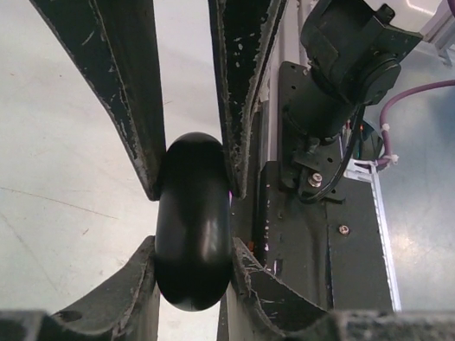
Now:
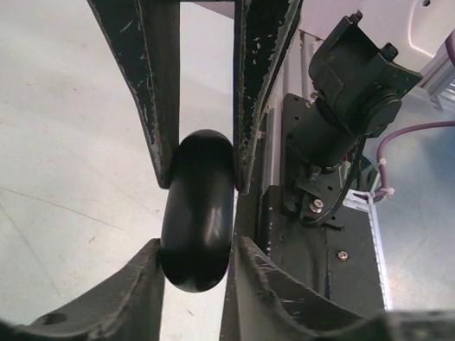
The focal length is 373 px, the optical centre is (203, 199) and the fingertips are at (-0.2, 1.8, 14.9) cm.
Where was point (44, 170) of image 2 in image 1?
[33, 163]
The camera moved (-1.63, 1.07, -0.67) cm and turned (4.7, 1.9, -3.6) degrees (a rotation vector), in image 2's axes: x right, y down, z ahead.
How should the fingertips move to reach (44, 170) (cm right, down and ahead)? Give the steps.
Match in image 1: (33, 163)
Lens distortion: small
With the camera's turn undone = (33, 163) rotated by (-4.7, -1.9, 3.6) degrees = (21, 182)
Disparity in x = 21 − 44 = -23 px
Pixels from centre = 21 − 203 = -182 px
Depth = (focal length × move right − pixels from centre × move ahead) ÷ disparity = (373 × (-1.63) − (-182) × (-0.67)) ÷ (-23) = (-607.99 − 121.94) ÷ (-23) = -729.93 ÷ (-23) = 31.7 cm
Right of the camera = (x − centre x) × depth ÷ focal length = (44 − 203) × 31.7 ÷ 373 = -13.5 cm
Down from the camera = (y − centre y) × depth ÷ focal length = (170 − 199) × 31.7 ÷ 373 = -2.5 cm
From the fingertips = (right, down, depth) − fingertips = (-13.5, -2.5, 31.7) − (-0.2, 1.8, 14.9) = (-13.3, -4.3, 16.8) cm
Is that point where the fingertips would close? no
